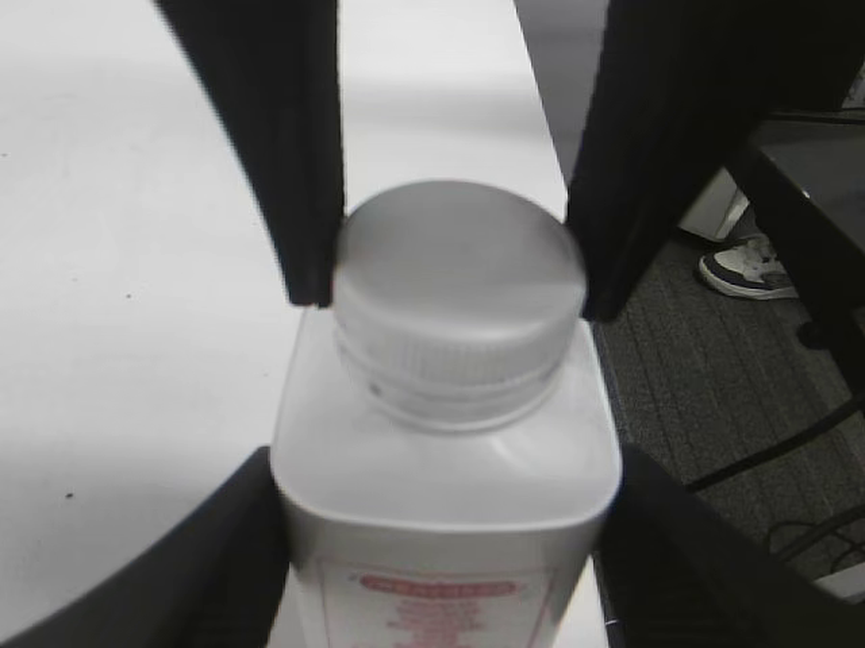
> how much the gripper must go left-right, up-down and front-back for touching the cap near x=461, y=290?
0.1cm to the right, 4.4cm up, 1.2cm back.
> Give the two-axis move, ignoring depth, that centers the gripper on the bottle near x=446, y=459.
0.1cm to the left, 1.9cm up.
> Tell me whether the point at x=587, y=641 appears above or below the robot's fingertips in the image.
Below.
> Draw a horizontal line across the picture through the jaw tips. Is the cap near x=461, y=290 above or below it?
Above.
